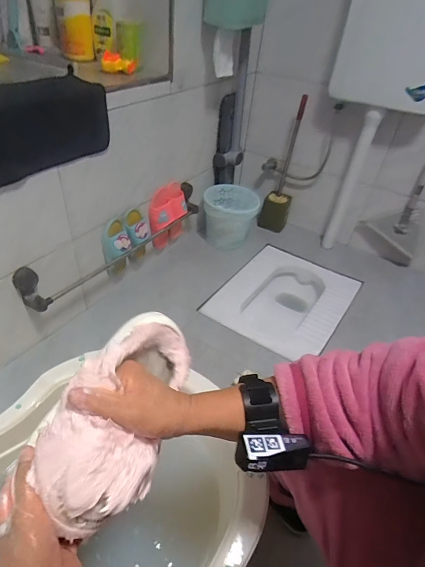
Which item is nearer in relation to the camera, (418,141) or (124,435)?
(124,435)

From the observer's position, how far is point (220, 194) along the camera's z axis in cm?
152.5

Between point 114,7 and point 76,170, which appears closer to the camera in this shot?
point 76,170

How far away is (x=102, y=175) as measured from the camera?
101.8cm

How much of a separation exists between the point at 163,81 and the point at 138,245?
48.3 cm

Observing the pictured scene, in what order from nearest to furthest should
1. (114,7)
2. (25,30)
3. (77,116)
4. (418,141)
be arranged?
(77,116) → (114,7) → (25,30) → (418,141)

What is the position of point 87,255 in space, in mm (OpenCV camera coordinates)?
(-379, -77, 1022)

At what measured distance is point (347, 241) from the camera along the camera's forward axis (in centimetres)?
165.1

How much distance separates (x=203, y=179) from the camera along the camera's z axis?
1.484m

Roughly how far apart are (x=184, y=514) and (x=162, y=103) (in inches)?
44.41

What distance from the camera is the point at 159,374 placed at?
419mm

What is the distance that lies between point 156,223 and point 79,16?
2.066 ft

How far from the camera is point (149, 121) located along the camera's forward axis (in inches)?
44.99

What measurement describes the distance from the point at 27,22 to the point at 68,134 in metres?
0.610

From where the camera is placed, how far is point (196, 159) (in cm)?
140.0

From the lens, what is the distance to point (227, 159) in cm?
148.5

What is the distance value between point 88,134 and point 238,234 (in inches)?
27.33

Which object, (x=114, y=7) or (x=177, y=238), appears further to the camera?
(x=177, y=238)

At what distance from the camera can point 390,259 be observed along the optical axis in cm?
152.5

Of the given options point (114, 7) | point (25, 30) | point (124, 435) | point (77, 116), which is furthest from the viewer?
point (25, 30)

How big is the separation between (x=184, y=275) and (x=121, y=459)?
46.84 inches

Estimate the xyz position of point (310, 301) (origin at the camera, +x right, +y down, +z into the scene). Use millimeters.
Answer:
(405, 90, 1492)

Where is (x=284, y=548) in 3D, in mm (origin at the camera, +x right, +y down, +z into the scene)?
(153, 574, 702)
